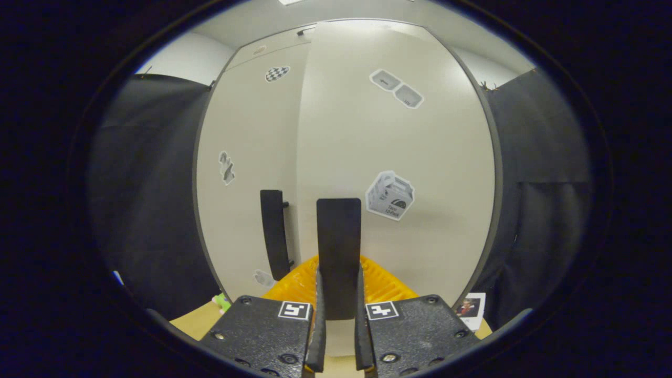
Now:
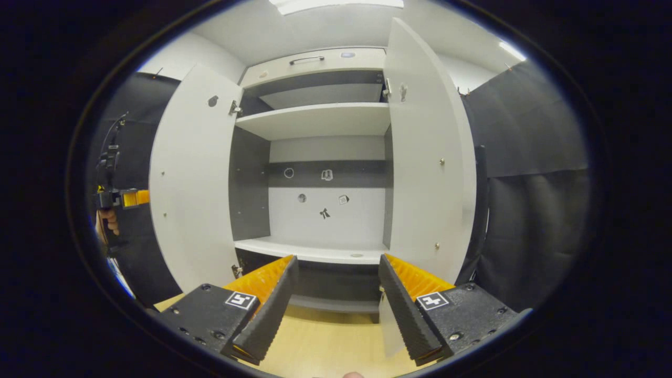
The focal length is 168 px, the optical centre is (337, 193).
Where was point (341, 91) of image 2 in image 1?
hidden
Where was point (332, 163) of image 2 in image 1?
hidden
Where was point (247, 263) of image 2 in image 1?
hidden
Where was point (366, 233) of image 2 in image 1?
hidden
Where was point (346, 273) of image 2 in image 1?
hidden
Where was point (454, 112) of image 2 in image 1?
moved
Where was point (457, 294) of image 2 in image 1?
on the gripper
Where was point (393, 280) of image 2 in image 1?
on the gripper
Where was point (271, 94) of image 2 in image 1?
hidden
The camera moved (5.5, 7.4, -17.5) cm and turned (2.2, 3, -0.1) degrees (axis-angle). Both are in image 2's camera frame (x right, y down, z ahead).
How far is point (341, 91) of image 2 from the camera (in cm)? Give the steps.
In image 1: hidden, so can't triangulate
Depth ≈ 50.5 cm
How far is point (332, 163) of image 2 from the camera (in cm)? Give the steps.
In image 1: hidden, so can't triangulate
Depth ≈ 68.5 cm
